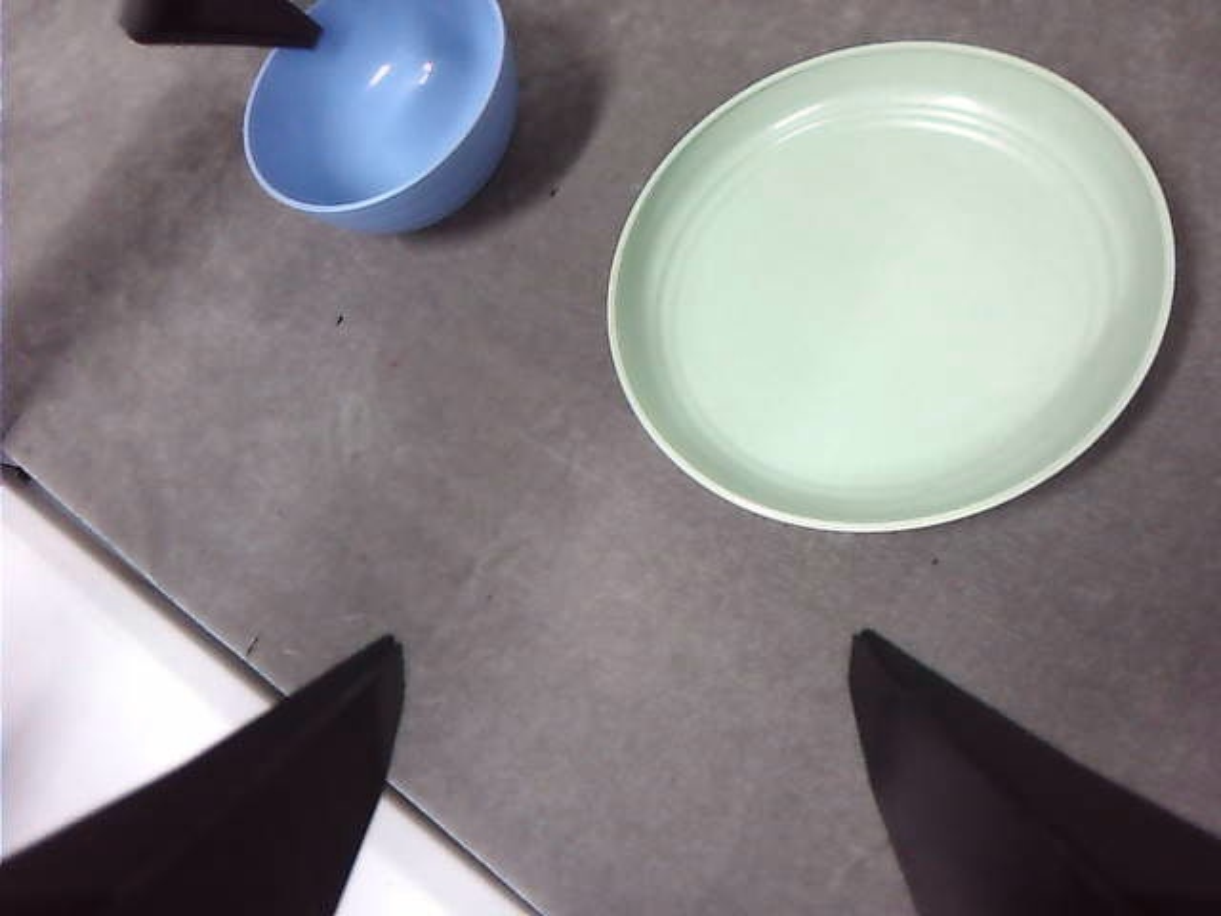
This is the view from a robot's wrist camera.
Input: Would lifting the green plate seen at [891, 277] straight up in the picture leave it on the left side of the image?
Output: no
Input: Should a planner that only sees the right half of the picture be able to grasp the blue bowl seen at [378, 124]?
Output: no
